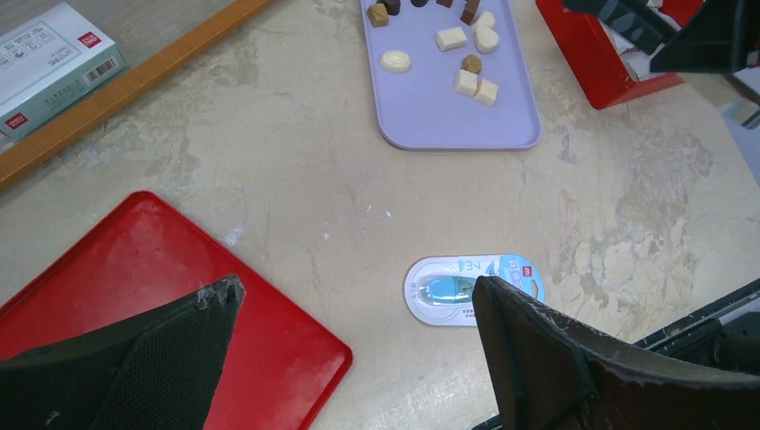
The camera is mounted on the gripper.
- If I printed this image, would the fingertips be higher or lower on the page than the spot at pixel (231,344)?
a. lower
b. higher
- b
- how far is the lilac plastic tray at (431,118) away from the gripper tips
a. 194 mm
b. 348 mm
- b
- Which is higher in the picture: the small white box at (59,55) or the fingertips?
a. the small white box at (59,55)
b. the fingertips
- a
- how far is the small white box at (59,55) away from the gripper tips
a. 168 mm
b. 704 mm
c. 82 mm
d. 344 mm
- d
